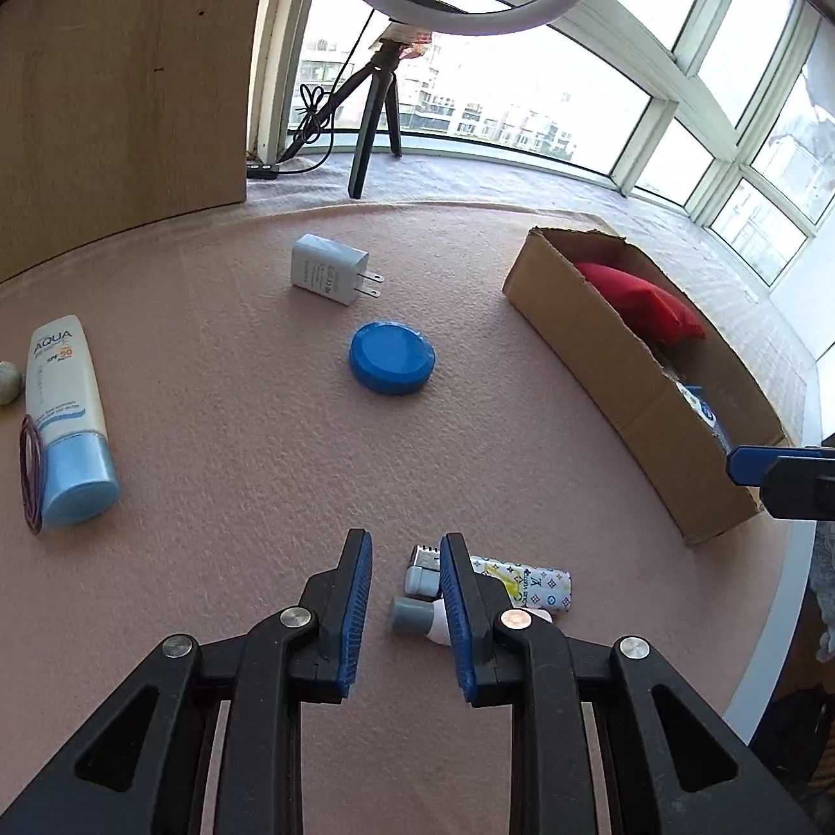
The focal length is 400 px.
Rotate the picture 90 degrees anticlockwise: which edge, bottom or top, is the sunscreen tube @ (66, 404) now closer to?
Bottom.
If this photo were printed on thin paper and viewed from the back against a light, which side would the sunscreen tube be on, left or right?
Right.
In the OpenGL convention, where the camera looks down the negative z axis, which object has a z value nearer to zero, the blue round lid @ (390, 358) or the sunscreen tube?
The sunscreen tube.
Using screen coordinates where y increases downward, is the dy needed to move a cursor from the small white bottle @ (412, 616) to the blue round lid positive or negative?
Negative.
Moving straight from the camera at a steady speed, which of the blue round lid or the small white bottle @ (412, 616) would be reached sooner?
The small white bottle.
